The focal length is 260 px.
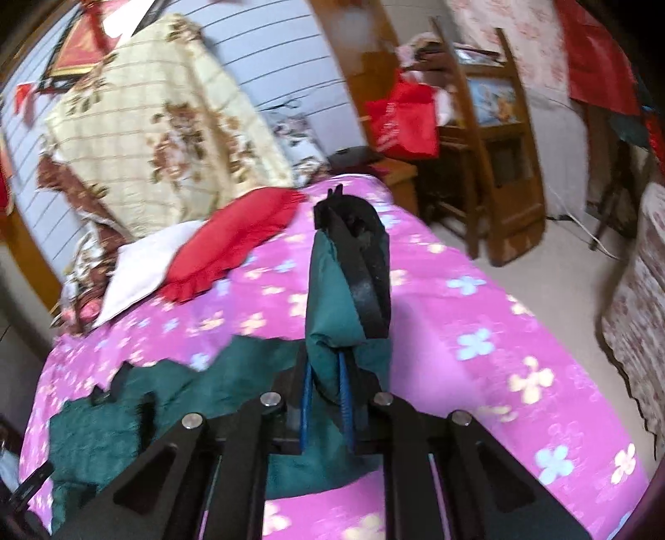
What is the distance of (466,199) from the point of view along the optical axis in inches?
30.28

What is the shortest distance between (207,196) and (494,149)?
1.080 m

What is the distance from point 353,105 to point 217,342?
104.7 centimetres

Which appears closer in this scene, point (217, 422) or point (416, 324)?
point (217, 422)

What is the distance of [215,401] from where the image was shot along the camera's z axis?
0.183 m

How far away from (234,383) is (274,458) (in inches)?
2.87

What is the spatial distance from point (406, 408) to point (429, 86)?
96.6 cm

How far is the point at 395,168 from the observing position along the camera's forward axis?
79.4 cm

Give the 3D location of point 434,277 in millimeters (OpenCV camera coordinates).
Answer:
(145, -8, 305)

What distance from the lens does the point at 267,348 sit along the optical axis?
0.749ft

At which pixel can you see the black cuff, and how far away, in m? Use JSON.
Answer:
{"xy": [366, 266], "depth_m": 0.110}

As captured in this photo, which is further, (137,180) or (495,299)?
(137,180)

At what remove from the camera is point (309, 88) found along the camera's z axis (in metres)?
0.812

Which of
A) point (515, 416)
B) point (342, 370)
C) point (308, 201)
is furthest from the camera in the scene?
point (308, 201)

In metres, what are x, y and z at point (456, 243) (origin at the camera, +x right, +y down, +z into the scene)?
(0.608, -0.183, 1.023)

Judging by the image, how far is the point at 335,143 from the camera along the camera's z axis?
984mm

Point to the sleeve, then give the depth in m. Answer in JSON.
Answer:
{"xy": [333, 308], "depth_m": 0.101}

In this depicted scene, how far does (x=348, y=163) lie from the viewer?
927 millimetres

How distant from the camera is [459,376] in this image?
20.1 centimetres
